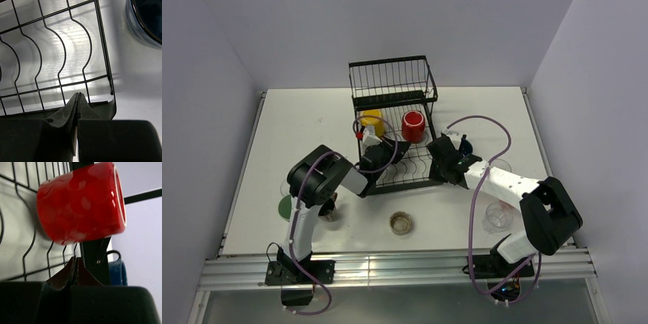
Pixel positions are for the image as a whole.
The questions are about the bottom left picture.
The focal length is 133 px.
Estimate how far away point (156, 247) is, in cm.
59.5
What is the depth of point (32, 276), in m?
0.159
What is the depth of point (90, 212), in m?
0.128
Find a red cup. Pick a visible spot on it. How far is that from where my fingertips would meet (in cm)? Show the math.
Where the fingertips would meet: at (76, 259), depth: about 14.9 cm
Red cup: at (80, 202), depth: about 12.6 cm
Forward = object depth - fingertip depth = 12.6 - 14.9 = -2.3 cm
Right of the fingertips: about 0.5 cm
Down from the fingertips: about -5.7 cm
Total distance = sqrt(forward^2 + right^2 + down^2) = sqrt((-2.3)^2 + 0.5^2 + (-5.7)^2) = 6.2 cm
